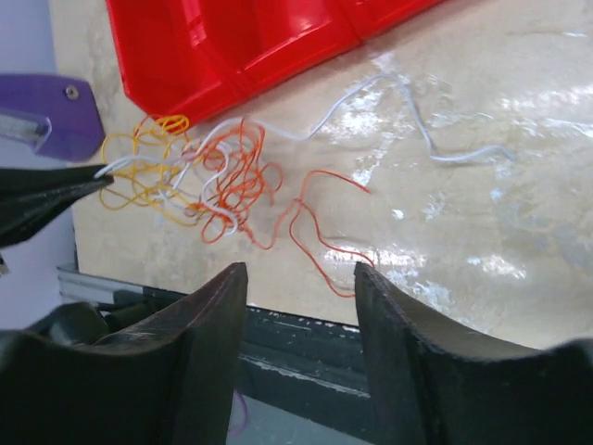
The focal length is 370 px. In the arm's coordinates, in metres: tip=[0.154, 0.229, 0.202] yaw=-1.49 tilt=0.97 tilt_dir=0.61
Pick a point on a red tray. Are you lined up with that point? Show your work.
Red tray: pixel (229, 53)
Spot straight below the gripper: (436, 234)
Offset right in the picture ≈ -0.163 m
Offset up in the picture ≈ 0.159 m
Picture right, in the arm's axes = (cos(yaw), sin(yaw)) = (cos(-1.49), sin(-1.49)) = (0.081, -0.997)
Picture up, in the arm's axes = (-sin(yaw), cos(yaw)) = (0.997, 0.081)
Move = offset right × picture right + offset up × picture up = -0.163 × (0.081, -0.997) + 0.159 × (0.997, 0.081) = (0.145, 0.175) m
New position = tip + move = (0.154, 0.229) + (0.145, 0.175) = (0.299, 0.404) m
Length of the move = √(0.145² + 0.175²) = 0.227 m
Lined up (within 0.02 m)? 0.227 ≥ 0.02, so no
